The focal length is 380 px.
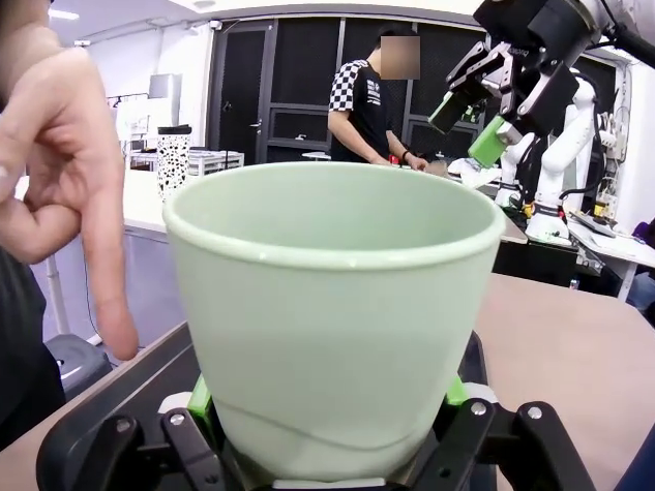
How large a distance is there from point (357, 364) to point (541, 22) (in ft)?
1.00

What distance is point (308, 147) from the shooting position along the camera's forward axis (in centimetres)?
450.9

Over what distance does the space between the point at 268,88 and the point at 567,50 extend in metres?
4.58

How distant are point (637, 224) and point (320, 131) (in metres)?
3.99

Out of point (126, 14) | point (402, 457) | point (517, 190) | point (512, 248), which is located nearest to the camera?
point (402, 457)

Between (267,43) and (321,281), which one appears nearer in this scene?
(321,281)

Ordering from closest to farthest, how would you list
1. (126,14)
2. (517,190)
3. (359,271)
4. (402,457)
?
(359,271)
(402,457)
(517,190)
(126,14)

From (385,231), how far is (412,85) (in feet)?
14.60

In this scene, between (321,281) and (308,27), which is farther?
(308,27)

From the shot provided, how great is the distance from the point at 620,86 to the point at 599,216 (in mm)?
2800

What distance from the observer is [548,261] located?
143.6 cm

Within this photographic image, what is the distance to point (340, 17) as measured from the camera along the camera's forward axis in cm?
390.2

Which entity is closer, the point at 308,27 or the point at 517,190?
the point at 517,190

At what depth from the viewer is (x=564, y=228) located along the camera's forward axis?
1408 mm

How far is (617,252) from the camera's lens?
4.109 feet

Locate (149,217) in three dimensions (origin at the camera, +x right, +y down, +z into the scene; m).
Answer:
(-0.362, -0.058, 0.703)

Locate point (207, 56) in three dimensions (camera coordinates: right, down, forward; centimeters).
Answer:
(-156.9, -249.1, 431.3)

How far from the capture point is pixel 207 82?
4415mm

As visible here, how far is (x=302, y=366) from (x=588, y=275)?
2.65 m

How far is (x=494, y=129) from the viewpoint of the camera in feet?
0.83

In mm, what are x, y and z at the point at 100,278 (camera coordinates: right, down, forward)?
(-92, 13, 133)

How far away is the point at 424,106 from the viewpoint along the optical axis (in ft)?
13.42

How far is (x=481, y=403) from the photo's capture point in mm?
96
